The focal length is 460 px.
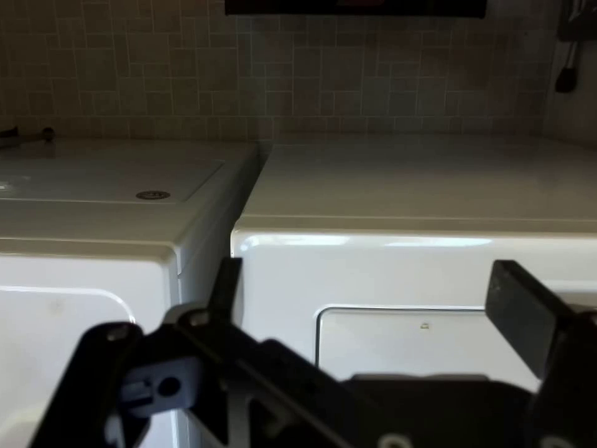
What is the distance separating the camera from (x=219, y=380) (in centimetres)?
9.7

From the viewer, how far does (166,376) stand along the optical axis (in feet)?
0.364

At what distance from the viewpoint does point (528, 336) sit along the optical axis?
138 mm

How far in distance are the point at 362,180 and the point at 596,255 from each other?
0.842ft

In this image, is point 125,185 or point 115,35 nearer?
point 125,185

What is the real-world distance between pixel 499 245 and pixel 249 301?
0.714 ft

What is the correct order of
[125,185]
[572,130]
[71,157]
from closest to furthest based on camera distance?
1. [125,185]
2. [71,157]
3. [572,130]

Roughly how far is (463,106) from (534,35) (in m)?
0.172

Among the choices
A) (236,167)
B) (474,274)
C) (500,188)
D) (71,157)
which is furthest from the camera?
(71,157)

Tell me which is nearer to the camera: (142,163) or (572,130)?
(142,163)

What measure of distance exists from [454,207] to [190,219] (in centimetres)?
26.1

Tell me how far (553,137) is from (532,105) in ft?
0.245

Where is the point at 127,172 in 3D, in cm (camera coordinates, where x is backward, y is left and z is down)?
(-64.5, 24.7, -7.4)

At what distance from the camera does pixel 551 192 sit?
0.514 m

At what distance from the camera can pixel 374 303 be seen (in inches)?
15.94

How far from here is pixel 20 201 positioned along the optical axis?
19.89 inches

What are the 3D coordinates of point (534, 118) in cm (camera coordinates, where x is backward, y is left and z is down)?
(-92.0, -46.2, -20.7)

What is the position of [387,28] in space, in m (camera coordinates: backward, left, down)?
(-0.879, -0.167, -0.371)

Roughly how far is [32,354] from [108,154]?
0.452m

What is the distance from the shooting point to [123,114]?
0.936 m

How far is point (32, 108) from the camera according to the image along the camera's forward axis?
0.937m

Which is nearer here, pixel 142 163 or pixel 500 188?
pixel 500 188

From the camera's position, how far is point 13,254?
0.372 m
